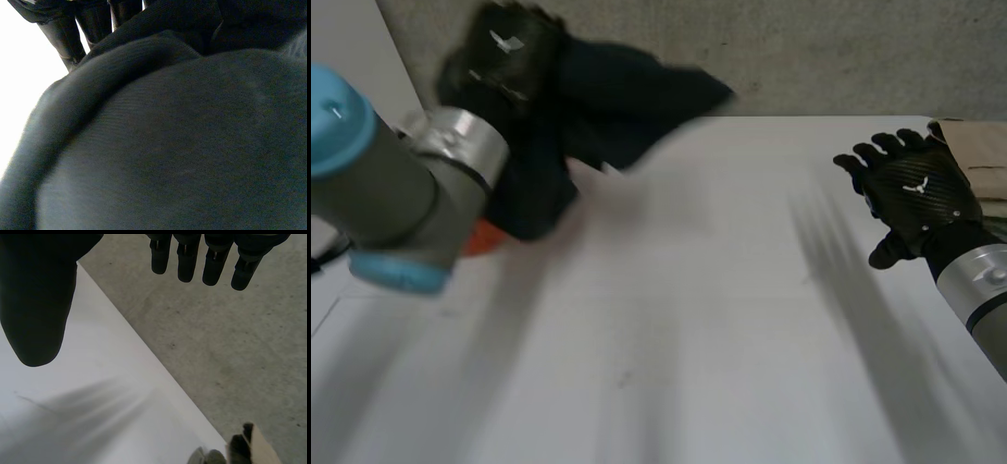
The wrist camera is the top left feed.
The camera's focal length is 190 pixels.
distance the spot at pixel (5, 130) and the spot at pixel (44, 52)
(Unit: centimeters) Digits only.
26.5

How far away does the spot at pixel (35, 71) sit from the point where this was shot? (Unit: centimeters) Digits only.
58.0

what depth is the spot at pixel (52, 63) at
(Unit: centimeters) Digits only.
59.5

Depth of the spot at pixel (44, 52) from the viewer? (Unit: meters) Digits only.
0.600

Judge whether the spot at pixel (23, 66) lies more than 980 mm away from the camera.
no

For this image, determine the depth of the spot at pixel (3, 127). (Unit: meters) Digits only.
0.522

